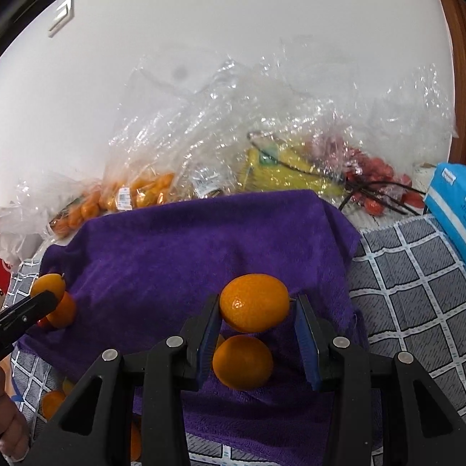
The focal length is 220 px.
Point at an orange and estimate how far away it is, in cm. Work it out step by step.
Position in the image: (254, 301)
Edges: (219, 303), (289, 303)
Size in the image = 289 − 219 = 70 px
True size ≈ 3.5 cm
Depth = focal length × true size / size in the image = 220 × 3.5 / 70 = 11.0 cm
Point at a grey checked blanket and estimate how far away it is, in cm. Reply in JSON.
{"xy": [412, 287], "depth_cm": 14.8}
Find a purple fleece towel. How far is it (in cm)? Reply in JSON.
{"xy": [141, 271], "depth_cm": 21.3}
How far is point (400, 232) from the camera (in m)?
0.185
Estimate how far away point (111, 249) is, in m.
0.249
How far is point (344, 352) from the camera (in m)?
0.070
